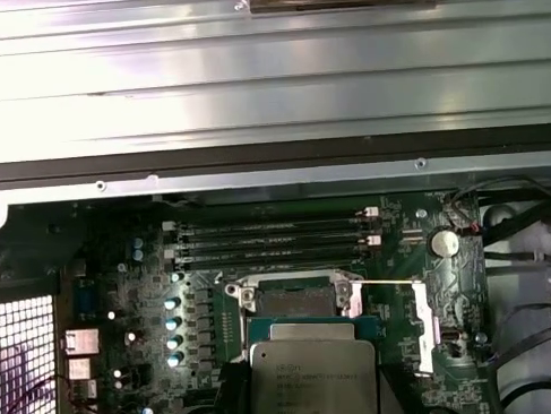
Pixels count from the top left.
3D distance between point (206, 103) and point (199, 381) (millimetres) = 219
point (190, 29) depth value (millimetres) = 380
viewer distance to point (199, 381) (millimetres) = 330
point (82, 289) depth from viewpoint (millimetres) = 333
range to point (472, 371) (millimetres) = 323
